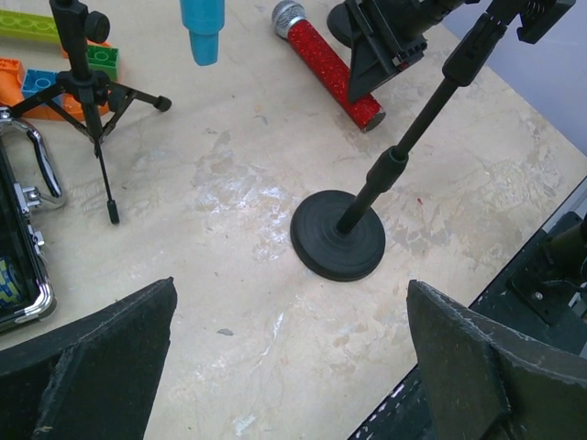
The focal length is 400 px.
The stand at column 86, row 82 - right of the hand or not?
No
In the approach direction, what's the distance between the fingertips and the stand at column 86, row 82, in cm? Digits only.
23
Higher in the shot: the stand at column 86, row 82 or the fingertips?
The stand at column 86, row 82
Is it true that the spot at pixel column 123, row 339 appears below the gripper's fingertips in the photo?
Yes
